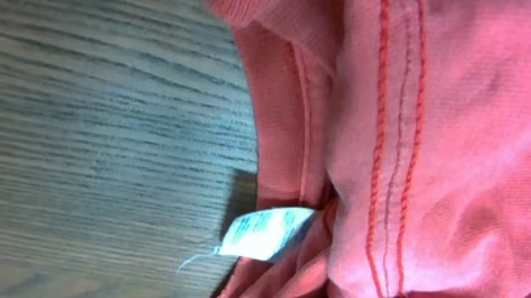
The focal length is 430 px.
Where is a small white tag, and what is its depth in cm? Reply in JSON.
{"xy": [267, 230], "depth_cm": 15.3}
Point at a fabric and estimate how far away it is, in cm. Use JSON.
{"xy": [438, 77], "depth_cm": 9.0}
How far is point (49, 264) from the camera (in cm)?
18.0
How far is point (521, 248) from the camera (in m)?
0.125
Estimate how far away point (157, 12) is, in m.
0.106
